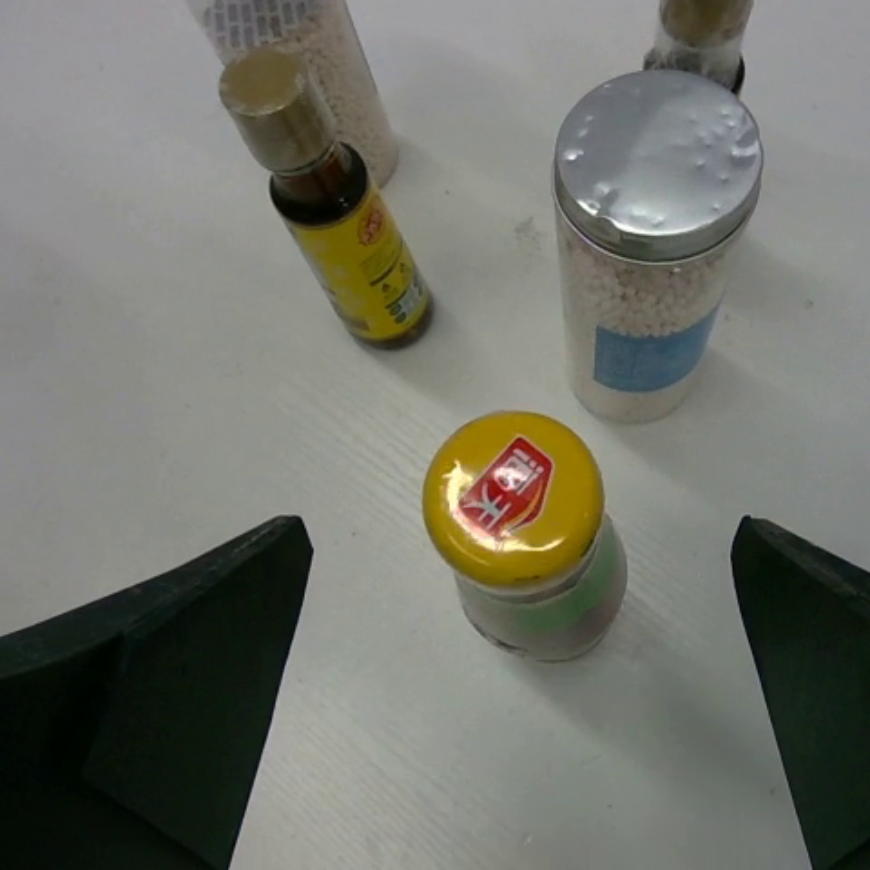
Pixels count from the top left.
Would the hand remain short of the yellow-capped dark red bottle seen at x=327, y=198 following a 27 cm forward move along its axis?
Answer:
no
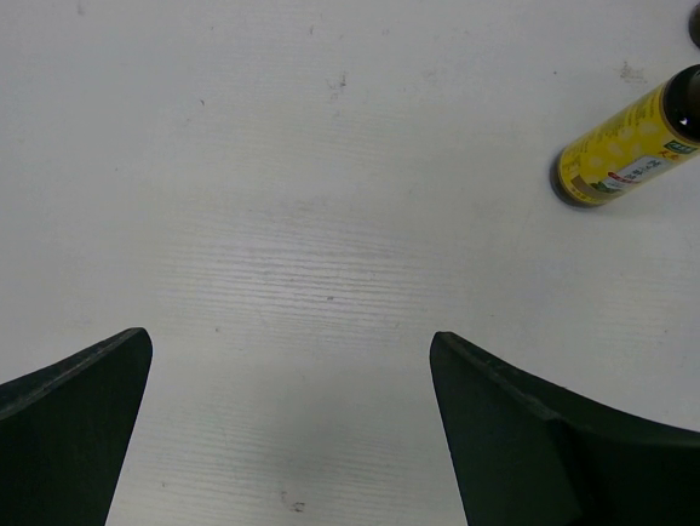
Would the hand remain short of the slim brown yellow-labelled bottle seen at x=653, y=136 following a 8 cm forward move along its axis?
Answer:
yes
